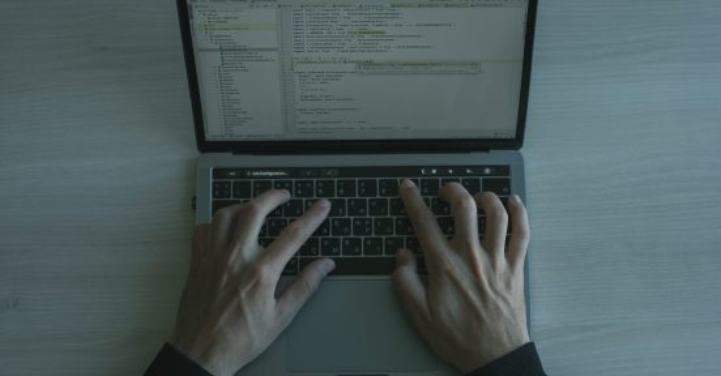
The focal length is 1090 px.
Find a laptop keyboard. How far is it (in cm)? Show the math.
Location: (355, 209)
Opposite edges: (214, 212), (504, 204)
Size in the image = sqrt((504 - 214)**2 + (212 - 204)**2) = 290 px
Actual size ~ 26.8 cm
Depth = focal length * actual size / size in the image = 1090 * 26.8 / 290 = 100.7 cm
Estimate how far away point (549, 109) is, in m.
1.04
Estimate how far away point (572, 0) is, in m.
1.06
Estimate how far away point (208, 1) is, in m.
0.97
